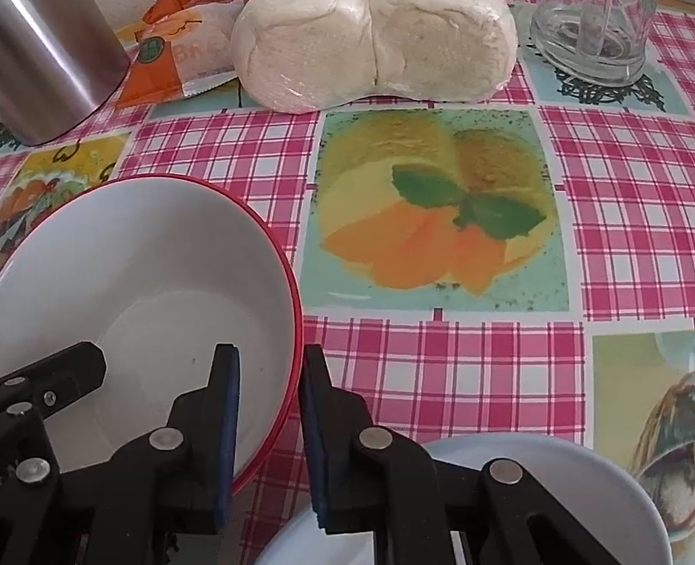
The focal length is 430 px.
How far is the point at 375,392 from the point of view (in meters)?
0.158

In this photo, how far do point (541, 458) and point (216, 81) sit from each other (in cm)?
25.2

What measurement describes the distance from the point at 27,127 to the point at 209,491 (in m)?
0.337

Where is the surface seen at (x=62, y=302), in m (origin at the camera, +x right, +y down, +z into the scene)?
(-0.112, 0.010, 0.144)

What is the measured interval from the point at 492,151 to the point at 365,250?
83 mm

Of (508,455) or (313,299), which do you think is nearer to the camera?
(508,455)

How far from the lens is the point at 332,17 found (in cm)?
17.1

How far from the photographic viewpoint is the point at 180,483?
69mm

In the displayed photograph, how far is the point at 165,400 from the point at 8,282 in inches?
3.02

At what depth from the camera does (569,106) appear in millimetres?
208

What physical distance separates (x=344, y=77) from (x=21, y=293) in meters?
0.180

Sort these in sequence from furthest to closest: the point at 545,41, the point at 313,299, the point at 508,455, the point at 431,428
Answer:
the point at 545,41
the point at 313,299
the point at 431,428
the point at 508,455

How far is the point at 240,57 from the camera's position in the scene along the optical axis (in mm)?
192

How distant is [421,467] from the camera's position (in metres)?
0.075

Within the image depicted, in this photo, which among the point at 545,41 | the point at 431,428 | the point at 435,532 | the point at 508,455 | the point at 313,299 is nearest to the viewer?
the point at 435,532

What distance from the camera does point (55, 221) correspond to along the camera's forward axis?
131 millimetres

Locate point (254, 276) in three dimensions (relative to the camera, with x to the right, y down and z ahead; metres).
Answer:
(-0.032, -0.002, 0.147)

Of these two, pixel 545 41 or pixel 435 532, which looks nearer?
pixel 435 532

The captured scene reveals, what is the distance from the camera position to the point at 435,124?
0.209m

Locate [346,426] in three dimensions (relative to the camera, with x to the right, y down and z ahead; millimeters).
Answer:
(1, 31, 90)

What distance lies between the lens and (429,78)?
20.0 cm

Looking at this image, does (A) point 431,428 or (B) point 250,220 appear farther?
(A) point 431,428

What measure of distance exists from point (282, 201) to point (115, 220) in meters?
0.081
